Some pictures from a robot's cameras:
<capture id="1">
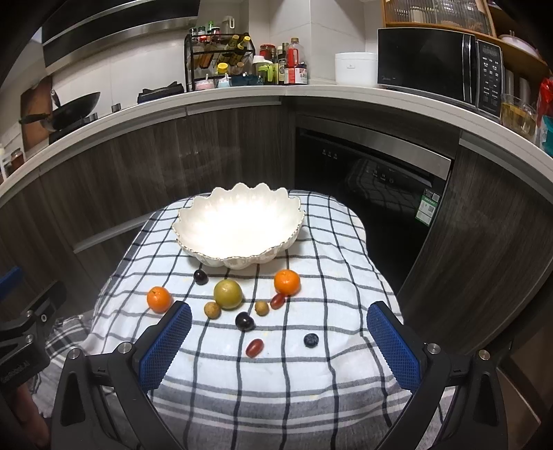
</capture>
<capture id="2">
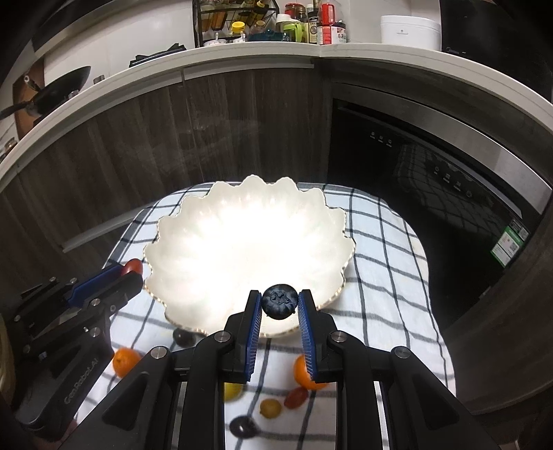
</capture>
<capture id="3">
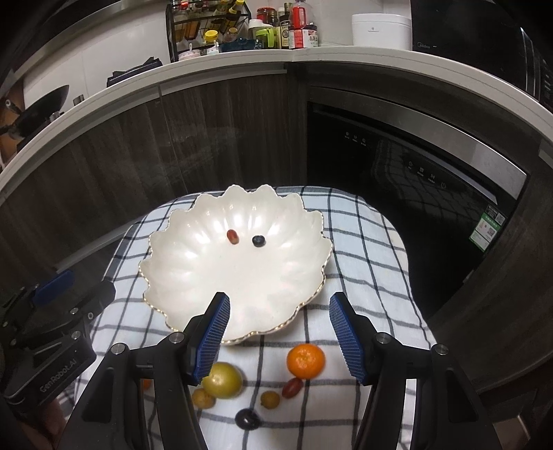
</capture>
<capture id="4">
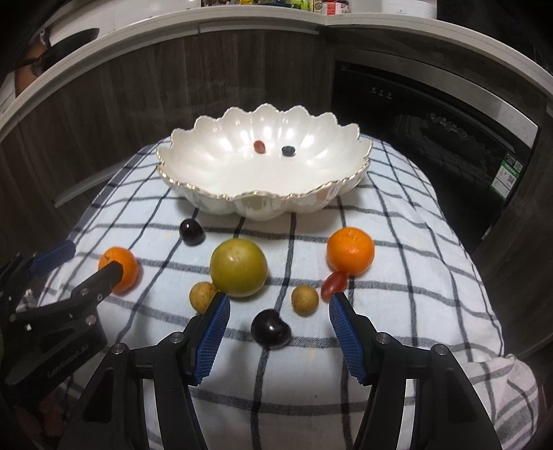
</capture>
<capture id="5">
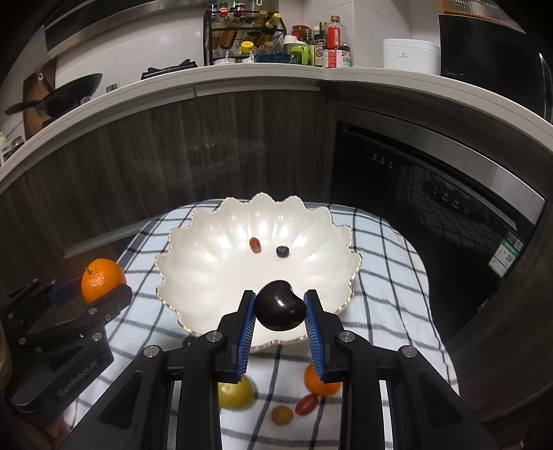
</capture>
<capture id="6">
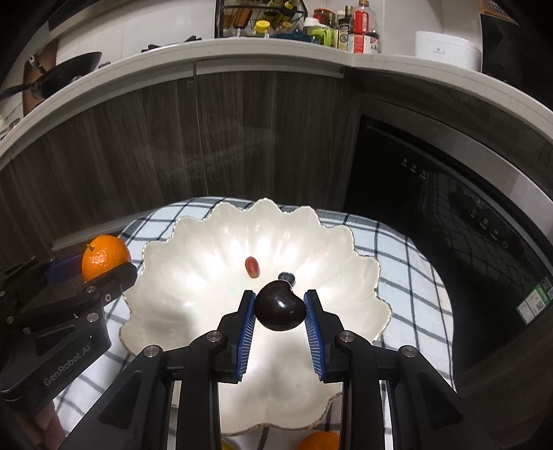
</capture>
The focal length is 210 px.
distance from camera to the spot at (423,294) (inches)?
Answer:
10.1 inches
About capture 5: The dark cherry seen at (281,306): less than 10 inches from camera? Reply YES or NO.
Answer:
YES
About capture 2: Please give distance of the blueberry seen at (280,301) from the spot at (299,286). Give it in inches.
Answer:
6.7 inches
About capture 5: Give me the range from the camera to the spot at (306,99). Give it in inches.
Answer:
20.8 inches
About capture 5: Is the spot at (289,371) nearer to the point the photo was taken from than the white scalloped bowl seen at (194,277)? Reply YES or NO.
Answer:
YES
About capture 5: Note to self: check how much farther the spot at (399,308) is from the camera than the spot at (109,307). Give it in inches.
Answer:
6.3 inches
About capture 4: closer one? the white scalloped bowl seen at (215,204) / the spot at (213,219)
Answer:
the white scalloped bowl seen at (215,204)
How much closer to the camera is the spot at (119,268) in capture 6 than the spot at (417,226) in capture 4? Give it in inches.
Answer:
4.4 inches
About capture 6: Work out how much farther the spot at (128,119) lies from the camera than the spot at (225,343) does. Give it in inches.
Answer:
9.6 inches
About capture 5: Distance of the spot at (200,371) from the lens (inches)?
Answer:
2.1 inches
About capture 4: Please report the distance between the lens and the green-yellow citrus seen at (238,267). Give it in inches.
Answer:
6.0 inches
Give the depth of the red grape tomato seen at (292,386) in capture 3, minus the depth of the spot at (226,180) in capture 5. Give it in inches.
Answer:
-15.4 inches
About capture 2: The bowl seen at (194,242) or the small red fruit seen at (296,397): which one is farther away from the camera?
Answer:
the bowl
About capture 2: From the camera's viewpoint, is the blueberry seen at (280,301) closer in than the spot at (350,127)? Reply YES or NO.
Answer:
YES
